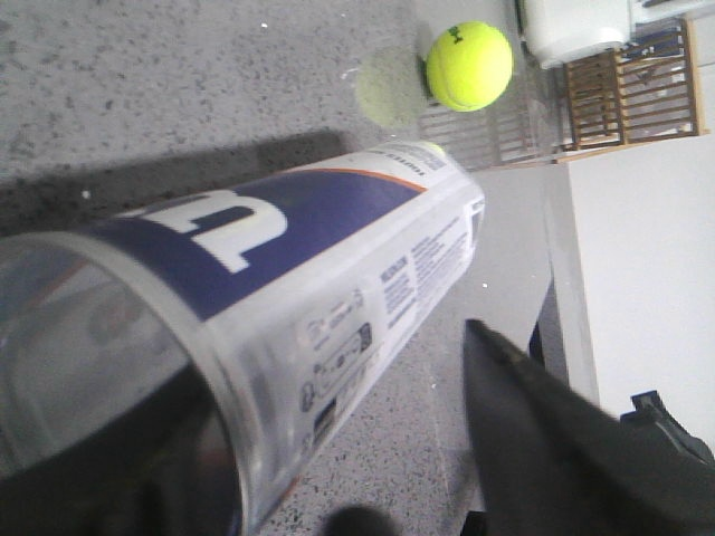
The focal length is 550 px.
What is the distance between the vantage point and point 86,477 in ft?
0.217

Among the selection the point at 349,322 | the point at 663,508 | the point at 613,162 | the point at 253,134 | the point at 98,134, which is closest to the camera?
the point at 663,508

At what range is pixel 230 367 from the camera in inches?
3.62

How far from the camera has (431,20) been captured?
465 mm

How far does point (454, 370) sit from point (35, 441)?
0.340 metres

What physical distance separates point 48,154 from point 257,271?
0.240 feet

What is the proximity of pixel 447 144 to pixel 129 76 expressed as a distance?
0.340 metres

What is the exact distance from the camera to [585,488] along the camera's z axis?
0.072m

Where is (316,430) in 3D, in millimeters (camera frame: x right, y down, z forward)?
(-9, 40, 116)

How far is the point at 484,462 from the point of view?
0.101 metres

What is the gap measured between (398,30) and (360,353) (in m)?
0.314

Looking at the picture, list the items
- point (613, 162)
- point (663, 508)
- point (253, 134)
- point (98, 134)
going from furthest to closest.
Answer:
point (613, 162), point (253, 134), point (98, 134), point (663, 508)

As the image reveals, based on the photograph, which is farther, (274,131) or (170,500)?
(274,131)

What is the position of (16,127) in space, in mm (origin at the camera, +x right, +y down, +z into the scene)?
(-83, -28, 135)

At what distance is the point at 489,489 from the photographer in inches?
3.86

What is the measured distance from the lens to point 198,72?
0.643ft

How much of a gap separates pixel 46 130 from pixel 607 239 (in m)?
1.462

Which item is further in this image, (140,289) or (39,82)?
(39,82)

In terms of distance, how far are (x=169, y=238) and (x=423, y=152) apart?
0.129 metres

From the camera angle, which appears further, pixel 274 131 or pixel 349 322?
pixel 274 131

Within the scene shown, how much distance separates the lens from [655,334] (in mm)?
1401

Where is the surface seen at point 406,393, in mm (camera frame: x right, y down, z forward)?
(29, 92, 334)

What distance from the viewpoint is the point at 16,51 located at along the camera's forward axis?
0.136 m
